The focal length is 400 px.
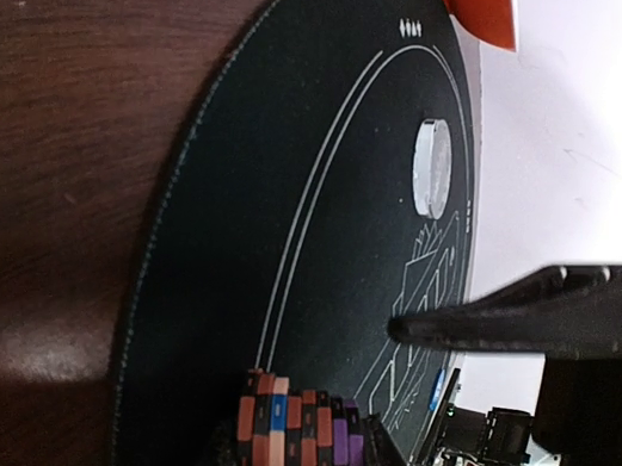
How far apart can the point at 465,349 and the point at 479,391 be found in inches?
28.61

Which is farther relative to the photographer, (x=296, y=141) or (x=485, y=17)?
(x=485, y=17)

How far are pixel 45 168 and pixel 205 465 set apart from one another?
0.203 ft

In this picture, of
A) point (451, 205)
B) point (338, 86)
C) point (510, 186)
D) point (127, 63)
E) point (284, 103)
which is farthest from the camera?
point (510, 186)

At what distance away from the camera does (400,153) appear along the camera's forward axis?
192 millimetres

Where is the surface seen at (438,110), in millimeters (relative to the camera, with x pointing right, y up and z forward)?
(87, 83, 256)

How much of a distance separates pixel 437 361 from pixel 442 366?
4.3cm

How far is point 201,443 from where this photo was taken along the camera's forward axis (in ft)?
0.294

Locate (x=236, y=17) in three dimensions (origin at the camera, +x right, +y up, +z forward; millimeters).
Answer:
(-17, 52, 86)

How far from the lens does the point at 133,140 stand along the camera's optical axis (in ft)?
0.221

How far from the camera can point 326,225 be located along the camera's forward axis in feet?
0.435

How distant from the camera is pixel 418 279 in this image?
0.828 ft

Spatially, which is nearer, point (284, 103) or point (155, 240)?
point (155, 240)

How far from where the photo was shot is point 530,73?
1.597 ft

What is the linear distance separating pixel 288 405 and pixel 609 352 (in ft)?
0.248

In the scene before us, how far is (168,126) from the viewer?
0.244 ft

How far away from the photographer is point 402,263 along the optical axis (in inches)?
8.51

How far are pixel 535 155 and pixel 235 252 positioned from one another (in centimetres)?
56.4

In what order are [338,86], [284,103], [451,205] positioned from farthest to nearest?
1. [451,205]
2. [338,86]
3. [284,103]

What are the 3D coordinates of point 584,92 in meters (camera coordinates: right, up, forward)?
(0.390, 0.199, 0.457)

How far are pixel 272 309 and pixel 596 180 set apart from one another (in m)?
0.580

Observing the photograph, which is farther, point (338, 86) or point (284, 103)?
point (338, 86)

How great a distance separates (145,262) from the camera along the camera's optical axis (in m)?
0.071
